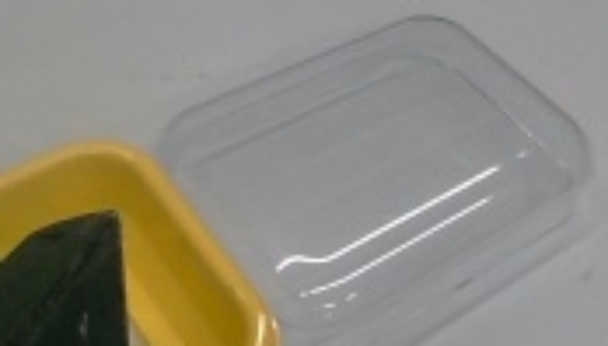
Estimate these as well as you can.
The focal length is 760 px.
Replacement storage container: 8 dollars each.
What distance is the surface at 550,295 from the camera at?
Answer: 34.1 cm
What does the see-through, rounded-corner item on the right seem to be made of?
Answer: It seems to be made of clear plastic.
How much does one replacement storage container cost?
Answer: 8 dollars
Need depth of the yellow tray at pixel 239,326 from the camera.
Answer: 28.4 cm
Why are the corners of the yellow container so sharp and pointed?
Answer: They aren't; its corners are rounded.
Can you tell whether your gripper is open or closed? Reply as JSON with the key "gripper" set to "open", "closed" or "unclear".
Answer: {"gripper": "unclear"}
Measure the straight-line distance from the surface at 145,183 to the yellow tray at pixel 239,326.
Answer: 7.8 cm
